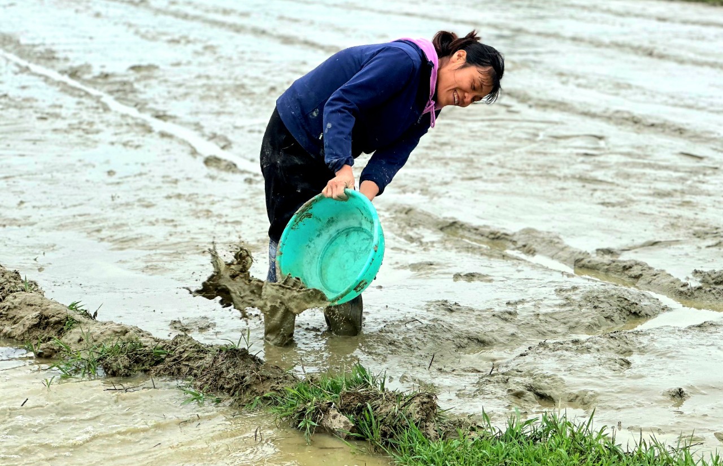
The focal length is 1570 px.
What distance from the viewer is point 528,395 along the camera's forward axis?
6262 millimetres

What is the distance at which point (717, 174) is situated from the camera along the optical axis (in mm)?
12133

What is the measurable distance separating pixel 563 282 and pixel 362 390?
300 centimetres

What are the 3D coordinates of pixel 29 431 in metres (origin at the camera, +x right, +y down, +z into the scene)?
(-1.19, 0.71, 5.62)

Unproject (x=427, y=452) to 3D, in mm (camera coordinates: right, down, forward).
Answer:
(226, 746, 5336)

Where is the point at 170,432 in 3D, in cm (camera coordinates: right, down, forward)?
(-70, 73, 573)

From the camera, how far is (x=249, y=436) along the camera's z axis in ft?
18.7

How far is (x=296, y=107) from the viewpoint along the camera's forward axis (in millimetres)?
6773

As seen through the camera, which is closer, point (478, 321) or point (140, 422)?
point (140, 422)

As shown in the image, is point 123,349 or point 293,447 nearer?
point 293,447

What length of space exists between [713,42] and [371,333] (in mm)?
15793

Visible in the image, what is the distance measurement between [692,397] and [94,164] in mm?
7515

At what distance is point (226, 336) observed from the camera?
7.42 metres

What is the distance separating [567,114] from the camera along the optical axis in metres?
15.6

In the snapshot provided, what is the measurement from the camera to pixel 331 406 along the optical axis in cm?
582

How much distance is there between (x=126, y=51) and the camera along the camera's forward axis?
22.0m

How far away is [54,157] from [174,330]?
5.95 metres

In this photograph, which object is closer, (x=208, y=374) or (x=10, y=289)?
(x=208, y=374)

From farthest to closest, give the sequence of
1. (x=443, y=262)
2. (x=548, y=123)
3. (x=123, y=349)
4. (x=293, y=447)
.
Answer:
(x=548, y=123)
(x=443, y=262)
(x=123, y=349)
(x=293, y=447)

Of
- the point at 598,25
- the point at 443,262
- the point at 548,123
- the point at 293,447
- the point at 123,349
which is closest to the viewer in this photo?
the point at 293,447

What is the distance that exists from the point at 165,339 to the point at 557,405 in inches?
77.1

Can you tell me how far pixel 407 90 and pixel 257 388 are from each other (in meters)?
1.37

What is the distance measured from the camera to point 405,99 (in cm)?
650
